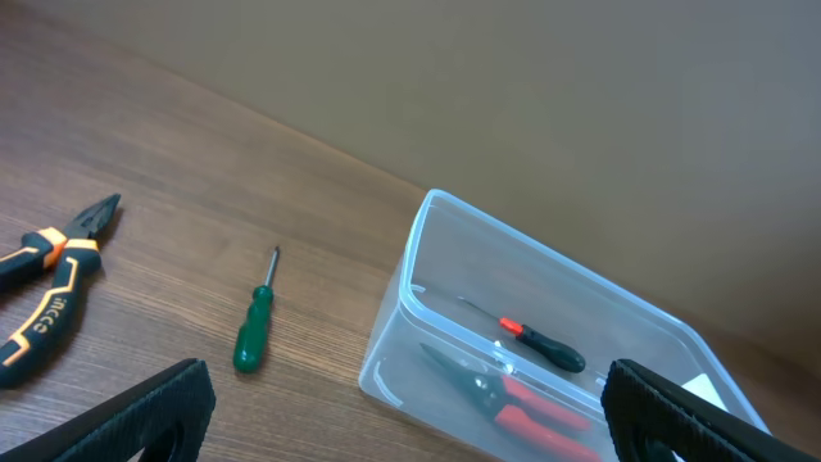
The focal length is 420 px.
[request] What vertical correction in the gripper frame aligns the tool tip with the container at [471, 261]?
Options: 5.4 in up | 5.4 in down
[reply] 5.4 in down
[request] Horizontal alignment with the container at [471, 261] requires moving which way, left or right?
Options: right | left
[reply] right
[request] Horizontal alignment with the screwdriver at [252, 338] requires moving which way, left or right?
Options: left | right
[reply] left
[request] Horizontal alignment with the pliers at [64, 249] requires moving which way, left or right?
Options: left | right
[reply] left
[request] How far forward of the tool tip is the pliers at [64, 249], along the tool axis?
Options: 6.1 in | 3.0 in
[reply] 6.1 in
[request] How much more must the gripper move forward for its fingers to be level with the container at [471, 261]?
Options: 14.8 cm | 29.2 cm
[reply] 29.2 cm
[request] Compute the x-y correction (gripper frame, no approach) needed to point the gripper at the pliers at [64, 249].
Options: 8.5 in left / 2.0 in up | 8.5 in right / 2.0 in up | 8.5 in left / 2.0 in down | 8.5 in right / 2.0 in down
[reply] 8.5 in left / 2.0 in down
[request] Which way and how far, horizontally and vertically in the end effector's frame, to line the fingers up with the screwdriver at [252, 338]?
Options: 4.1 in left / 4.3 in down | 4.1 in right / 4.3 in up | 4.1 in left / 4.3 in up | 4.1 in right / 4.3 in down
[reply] 4.1 in left / 4.3 in down
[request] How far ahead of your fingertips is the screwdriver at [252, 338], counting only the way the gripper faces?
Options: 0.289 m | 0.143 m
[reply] 0.143 m
